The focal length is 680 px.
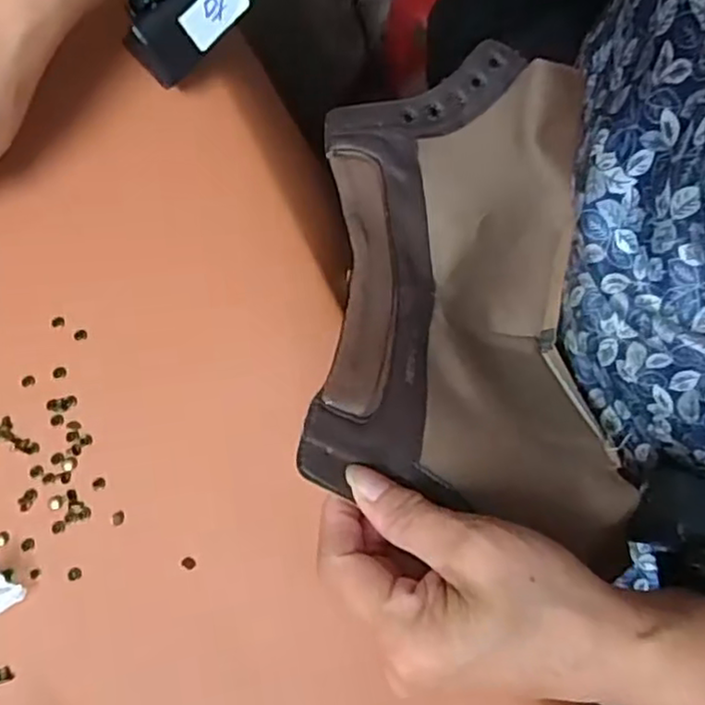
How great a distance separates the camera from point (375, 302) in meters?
0.32

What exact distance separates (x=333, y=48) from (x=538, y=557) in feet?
2.54

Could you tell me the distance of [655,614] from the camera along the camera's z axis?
23.7cm

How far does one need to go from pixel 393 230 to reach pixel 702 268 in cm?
14.8

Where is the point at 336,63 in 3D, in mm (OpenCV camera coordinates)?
(-20, -375, 880)

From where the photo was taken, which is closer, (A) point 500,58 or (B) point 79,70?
(B) point 79,70

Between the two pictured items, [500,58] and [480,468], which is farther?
[500,58]

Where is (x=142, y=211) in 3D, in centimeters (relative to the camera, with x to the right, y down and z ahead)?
(-10.2, -6.9, 33.1)

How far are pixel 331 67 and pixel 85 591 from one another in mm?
758

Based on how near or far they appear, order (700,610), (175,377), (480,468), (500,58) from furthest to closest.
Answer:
(500,58), (175,377), (480,468), (700,610)

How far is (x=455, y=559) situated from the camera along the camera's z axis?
0.763ft

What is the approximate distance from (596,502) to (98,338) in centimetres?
23.7

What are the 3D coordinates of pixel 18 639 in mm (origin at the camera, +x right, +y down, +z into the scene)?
(-144, 124, 294)

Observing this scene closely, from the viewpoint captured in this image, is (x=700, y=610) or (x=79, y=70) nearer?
(x=700, y=610)

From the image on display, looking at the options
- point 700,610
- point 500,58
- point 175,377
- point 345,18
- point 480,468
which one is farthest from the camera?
point 345,18

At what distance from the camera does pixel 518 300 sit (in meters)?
0.38

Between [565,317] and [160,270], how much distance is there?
213 millimetres

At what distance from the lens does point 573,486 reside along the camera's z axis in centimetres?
29.6

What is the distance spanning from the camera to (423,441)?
281 mm

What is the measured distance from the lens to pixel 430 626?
222 mm

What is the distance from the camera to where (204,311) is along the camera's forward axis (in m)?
0.33

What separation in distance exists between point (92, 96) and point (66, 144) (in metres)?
0.03

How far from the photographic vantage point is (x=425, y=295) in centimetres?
33.6
